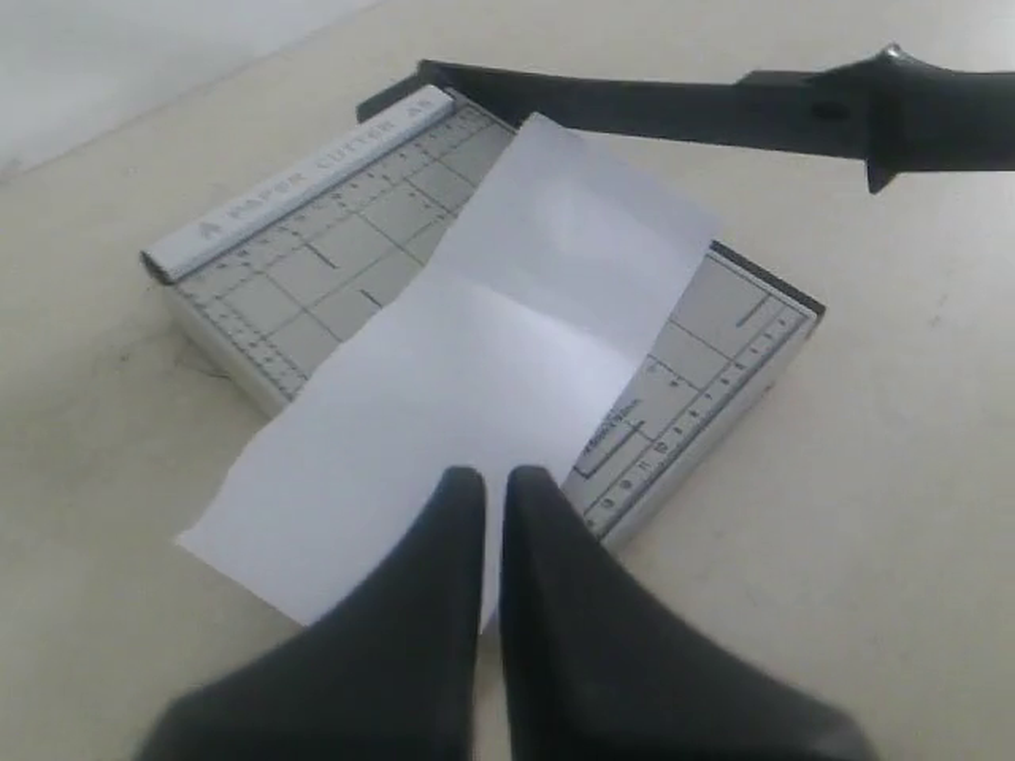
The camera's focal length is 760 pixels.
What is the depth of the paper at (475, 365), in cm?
31.8
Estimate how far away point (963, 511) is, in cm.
30.5
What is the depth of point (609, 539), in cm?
25.9
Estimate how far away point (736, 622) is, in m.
0.278
